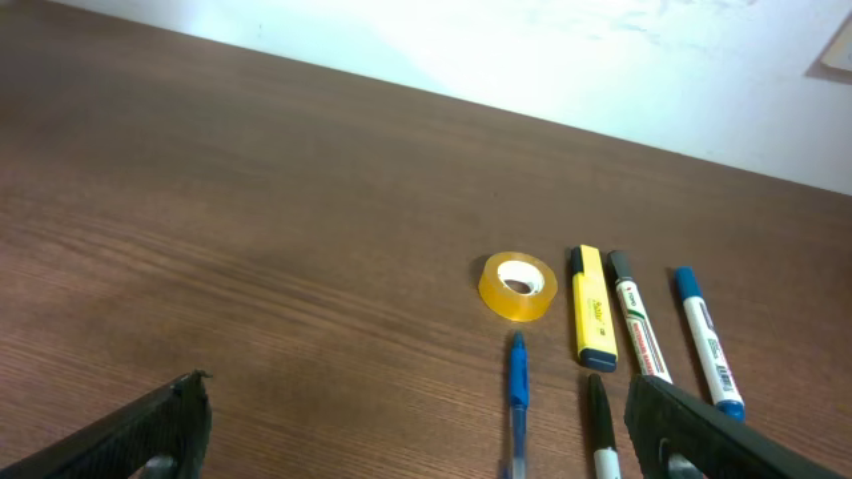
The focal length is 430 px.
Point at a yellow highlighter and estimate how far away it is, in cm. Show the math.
Location: (593, 309)
Endpoints: (574, 311), (611, 306)
Span in pixels = sqrt((611 - 574)^2 + (311 - 306)^2) = 37 px
Physical span: about 2.8 cm
Distance from the camera = focal length * physical span / span in pixels = 430 * 2.8 / 37 = 32.5 cm
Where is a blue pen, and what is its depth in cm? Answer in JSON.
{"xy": [518, 379], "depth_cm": 26.3}
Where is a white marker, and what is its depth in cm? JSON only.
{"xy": [639, 337], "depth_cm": 30.2}
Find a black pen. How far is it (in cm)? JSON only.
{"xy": [602, 433], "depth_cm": 24.6}
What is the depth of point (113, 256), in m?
0.30
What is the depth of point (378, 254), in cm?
34.0
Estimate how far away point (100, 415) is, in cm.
21.8
